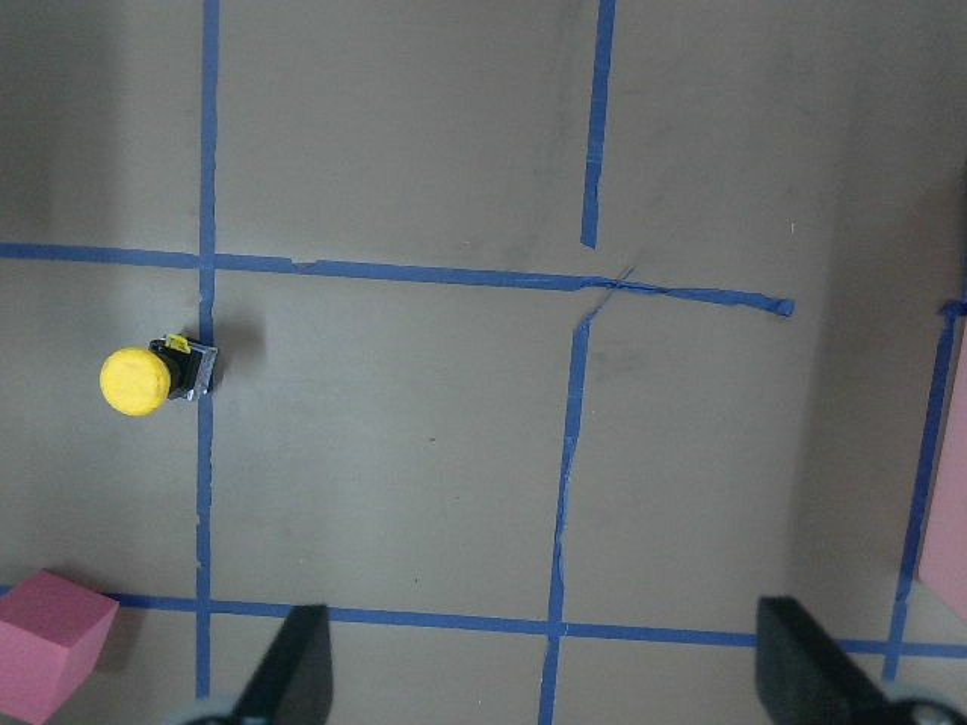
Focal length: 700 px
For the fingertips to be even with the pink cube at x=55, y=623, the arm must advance 265 millimeters.
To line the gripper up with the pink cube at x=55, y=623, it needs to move 287 millimeters to the left.
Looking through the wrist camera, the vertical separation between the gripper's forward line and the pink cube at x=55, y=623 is 134 millimeters down.
